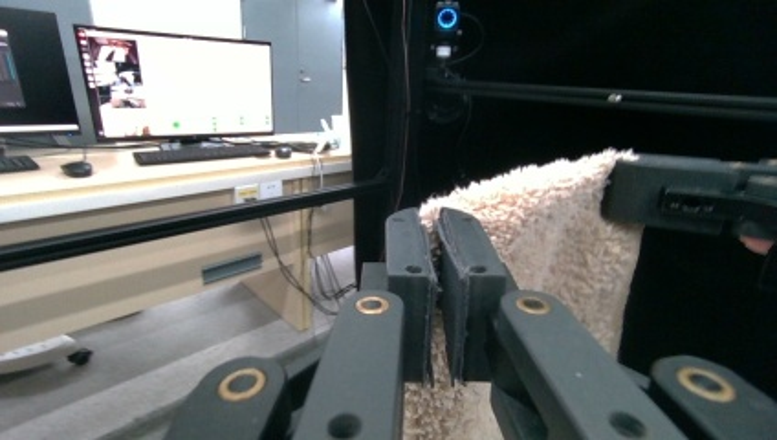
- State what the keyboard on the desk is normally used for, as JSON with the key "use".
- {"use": "typing text and commands into a computer"}
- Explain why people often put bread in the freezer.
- Freezing bread slows mould and staling, so it keeps for longer.
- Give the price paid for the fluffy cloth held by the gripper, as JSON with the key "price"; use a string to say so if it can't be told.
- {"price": "can't tell from the photo"}
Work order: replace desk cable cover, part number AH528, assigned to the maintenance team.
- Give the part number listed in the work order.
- AH528
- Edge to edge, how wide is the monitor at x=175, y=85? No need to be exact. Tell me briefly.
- Around 34 centimetres across.
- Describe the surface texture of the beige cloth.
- It has a fluffy, looped texture like a terry towel.
